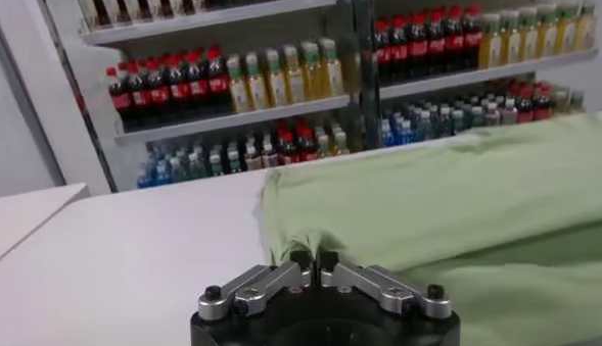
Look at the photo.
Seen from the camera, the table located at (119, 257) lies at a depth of 0.33 m.
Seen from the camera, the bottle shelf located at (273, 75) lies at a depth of 1.22 m.
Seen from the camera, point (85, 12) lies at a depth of 1.08 m.
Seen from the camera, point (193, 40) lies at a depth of 1.38 m.
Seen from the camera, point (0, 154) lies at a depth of 1.73 m.
